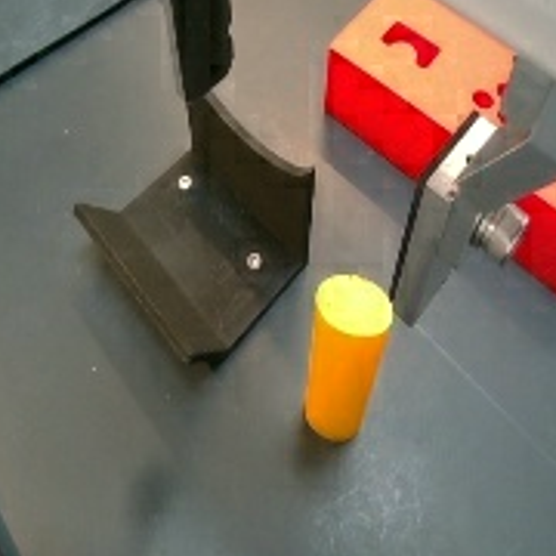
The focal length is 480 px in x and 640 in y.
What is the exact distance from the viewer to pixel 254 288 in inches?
12.89

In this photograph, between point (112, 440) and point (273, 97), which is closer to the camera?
point (112, 440)

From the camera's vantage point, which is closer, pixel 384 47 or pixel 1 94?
pixel 384 47

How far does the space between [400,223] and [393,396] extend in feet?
0.341

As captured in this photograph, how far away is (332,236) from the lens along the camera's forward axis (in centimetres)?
35.5

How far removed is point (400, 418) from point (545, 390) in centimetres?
9.6

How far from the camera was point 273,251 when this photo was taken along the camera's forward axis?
0.340m

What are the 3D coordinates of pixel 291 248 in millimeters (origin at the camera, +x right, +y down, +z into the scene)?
(10, -15, 337)

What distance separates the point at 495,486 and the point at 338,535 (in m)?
0.096

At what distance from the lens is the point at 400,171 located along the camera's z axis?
382mm

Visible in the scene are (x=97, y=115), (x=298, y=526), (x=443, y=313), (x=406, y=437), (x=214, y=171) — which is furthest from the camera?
(x=97, y=115)

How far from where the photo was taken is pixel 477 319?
0.328 m

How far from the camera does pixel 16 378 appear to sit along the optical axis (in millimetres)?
305

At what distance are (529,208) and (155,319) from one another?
246 mm

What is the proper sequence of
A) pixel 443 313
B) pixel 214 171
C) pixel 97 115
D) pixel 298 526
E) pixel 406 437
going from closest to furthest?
pixel 298 526
pixel 406 437
pixel 443 313
pixel 214 171
pixel 97 115

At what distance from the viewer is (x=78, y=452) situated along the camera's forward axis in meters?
0.287

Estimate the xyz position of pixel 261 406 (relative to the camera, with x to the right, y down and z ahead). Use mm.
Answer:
(-11, 60, 301)

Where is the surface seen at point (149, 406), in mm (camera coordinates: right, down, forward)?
(-80, 60, 300)

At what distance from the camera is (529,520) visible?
0.902 ft

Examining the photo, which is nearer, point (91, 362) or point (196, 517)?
point (196, 517)

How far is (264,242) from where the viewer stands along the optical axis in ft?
1.125

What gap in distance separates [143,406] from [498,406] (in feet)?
0.727

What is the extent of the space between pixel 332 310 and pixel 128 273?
0.468 feet
